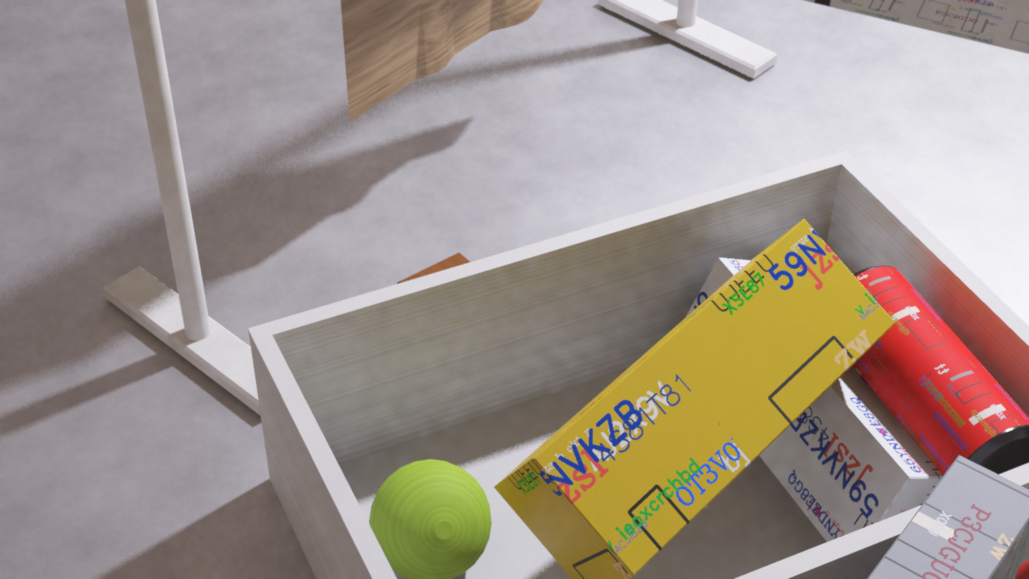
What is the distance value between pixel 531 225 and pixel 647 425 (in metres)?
0.356

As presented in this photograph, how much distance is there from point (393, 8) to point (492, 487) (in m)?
0.315

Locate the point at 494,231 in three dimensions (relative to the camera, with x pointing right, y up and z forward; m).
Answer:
(-0.014, 0.040, 1.069)

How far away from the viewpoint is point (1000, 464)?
788mm

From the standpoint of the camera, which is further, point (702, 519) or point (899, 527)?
point (702, 519)

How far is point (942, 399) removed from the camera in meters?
0.796

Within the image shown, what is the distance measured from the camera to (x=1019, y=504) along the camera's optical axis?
66.7cm

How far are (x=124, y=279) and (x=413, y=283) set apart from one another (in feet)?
0.844

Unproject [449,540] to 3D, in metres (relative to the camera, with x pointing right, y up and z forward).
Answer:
(-0.034, -0.131, 0.803)

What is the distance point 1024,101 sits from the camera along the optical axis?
1193mm

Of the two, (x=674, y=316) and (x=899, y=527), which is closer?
(x=899, y=527)

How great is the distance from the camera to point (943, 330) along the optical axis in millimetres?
826

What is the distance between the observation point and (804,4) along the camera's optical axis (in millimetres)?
1294

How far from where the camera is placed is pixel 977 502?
66.8 centimetres

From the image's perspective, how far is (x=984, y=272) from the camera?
1042mm

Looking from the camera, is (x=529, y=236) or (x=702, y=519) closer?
(x=702, y=519)

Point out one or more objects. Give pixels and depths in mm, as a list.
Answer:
- box (695, 409): 750 mm

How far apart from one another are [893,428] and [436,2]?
412 millimetres
